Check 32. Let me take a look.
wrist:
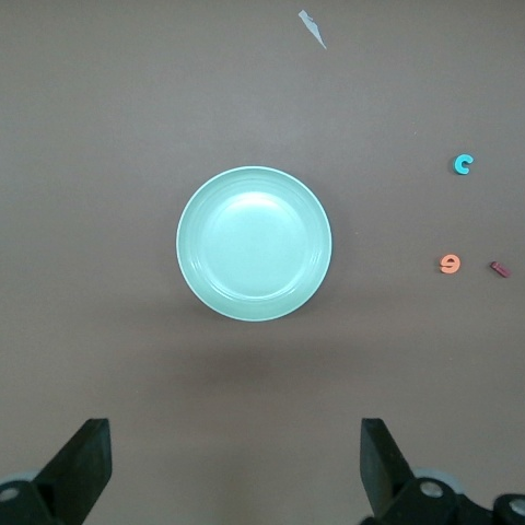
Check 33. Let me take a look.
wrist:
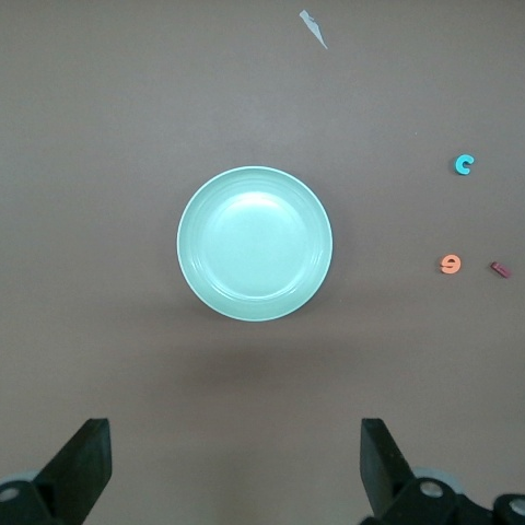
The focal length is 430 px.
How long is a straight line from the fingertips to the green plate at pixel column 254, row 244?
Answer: The green plate at pixel column 254, row 244 sits 40.3 cm from the gripper's fingertips.
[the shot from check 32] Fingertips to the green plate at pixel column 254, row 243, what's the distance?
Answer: The green plate at pixel column 254, row 243 lies roughly 40.3 cm from the fingertips.
